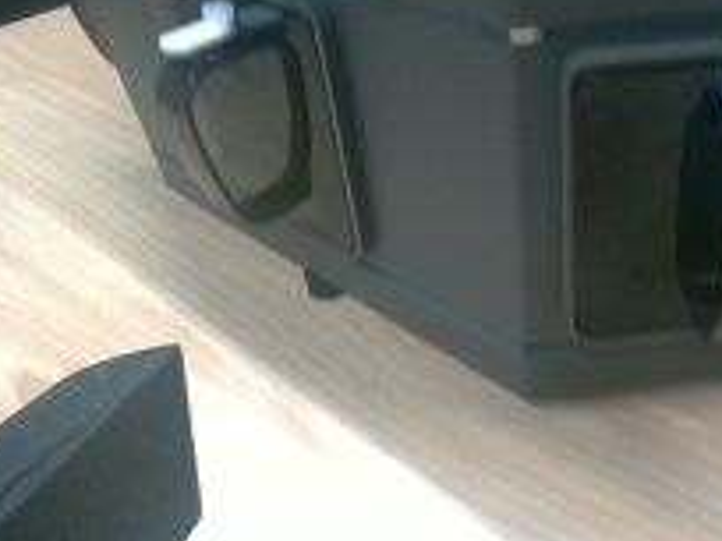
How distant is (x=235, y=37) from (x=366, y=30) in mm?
41

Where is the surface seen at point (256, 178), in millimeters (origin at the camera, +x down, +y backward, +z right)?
(-27, -243, -30)

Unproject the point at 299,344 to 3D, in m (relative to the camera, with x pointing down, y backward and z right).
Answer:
(0.025, -0.265, -0.020)

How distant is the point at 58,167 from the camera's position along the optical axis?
0.40m

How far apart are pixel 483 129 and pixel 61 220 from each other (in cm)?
24.2

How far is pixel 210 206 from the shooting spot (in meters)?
0.34

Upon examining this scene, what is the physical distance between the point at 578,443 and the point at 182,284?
0.16m

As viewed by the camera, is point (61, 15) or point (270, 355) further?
point (61, 15)

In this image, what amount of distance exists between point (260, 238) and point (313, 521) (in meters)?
0.13

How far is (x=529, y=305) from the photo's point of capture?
19.1cm

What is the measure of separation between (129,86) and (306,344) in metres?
0.15

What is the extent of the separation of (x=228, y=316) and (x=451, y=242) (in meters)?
0.11

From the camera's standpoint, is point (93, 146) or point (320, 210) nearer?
point (320, 210)

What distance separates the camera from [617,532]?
0.605ft

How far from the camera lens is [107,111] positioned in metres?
0.44

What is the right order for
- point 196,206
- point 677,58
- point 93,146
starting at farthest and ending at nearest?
point 93,146, point 196,206, point 677,58

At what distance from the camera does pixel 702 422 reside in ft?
0.68

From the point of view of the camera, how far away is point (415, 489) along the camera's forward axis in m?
0.21

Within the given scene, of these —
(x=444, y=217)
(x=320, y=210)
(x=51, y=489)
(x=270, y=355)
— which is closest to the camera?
(x=51, y=489)

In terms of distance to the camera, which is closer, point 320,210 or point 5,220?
point 320,210

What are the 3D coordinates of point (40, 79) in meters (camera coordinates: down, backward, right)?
(-0.111, -0.496, -0.183)

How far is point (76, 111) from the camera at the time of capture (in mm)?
450

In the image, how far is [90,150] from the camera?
1.338 feet
